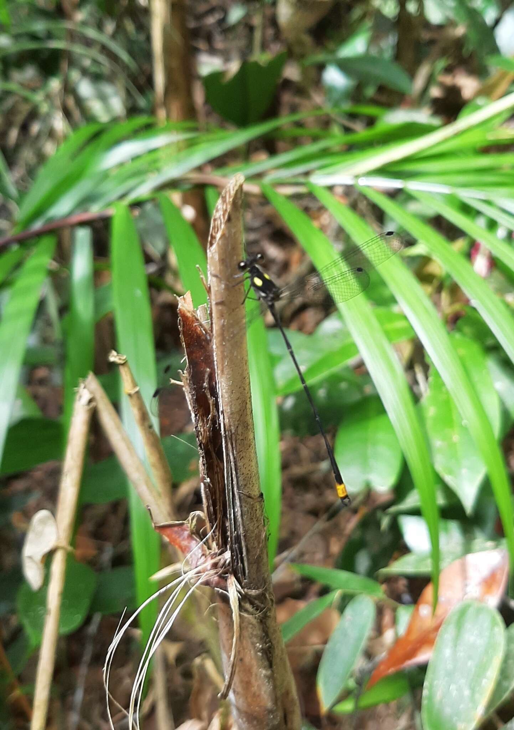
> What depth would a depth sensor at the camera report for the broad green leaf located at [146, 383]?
0.126 metres
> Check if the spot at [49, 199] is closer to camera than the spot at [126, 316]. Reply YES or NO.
NO
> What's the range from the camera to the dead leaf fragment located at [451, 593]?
0.142 metres
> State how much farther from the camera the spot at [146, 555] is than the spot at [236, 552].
0.030 metres
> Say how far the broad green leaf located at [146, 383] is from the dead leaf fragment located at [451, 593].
0.090 metres
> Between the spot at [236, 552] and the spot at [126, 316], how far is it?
0.073 metres
